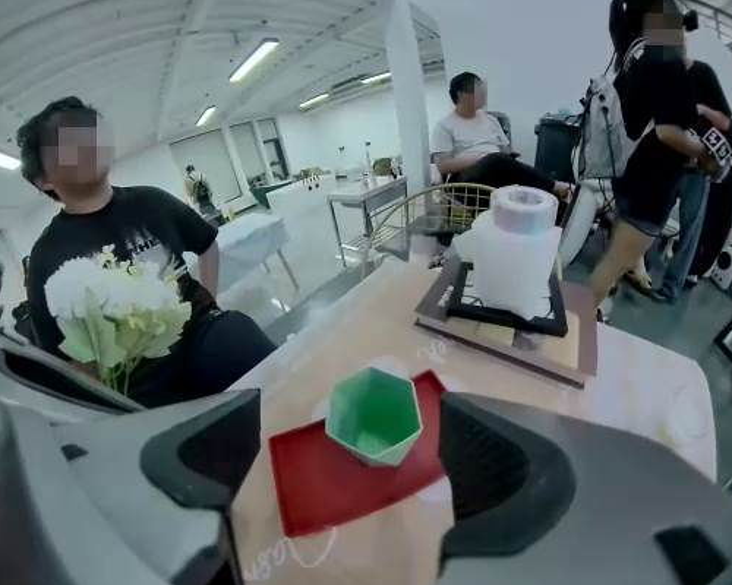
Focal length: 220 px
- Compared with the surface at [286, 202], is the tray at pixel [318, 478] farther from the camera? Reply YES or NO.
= NO
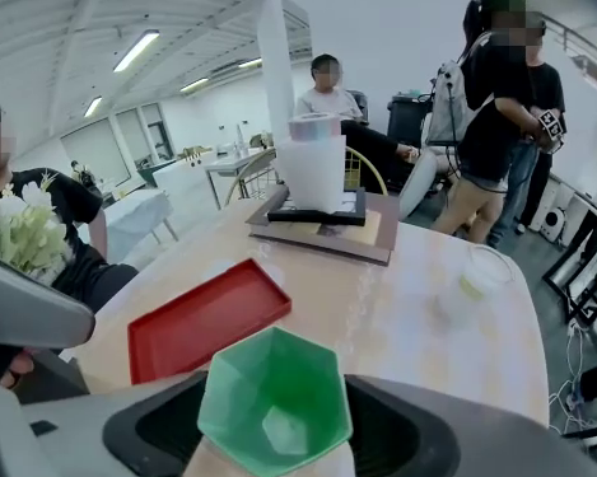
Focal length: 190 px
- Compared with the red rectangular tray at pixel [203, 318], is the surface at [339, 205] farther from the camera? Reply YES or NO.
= YES
